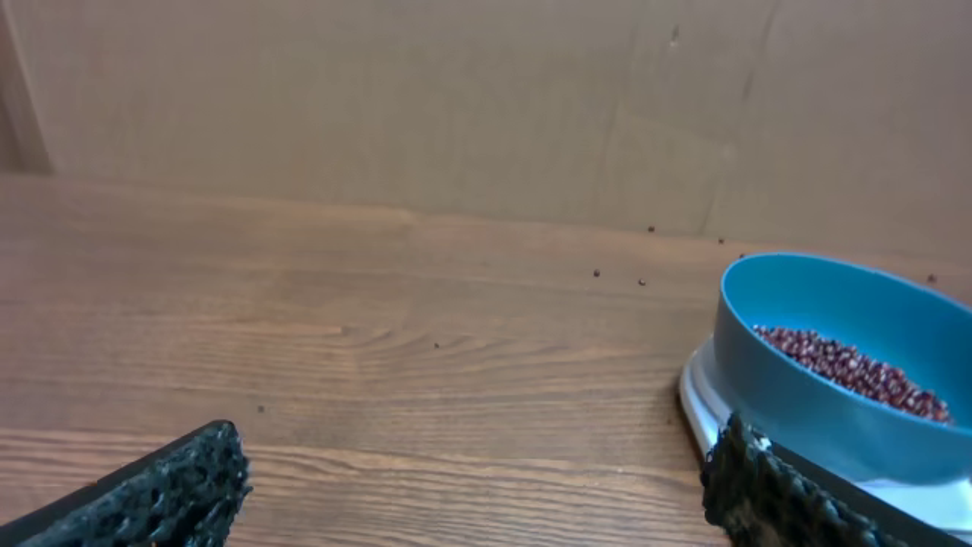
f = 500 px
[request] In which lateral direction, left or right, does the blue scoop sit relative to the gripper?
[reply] Right.
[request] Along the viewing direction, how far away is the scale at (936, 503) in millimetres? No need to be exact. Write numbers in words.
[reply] Two hundred seventy-five millimetres.
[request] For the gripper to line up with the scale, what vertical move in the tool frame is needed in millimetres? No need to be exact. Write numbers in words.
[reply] One hundred sixty-four millimetres down.
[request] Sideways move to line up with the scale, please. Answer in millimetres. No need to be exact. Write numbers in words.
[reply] Two hundred fifty-two millimetres to the right.
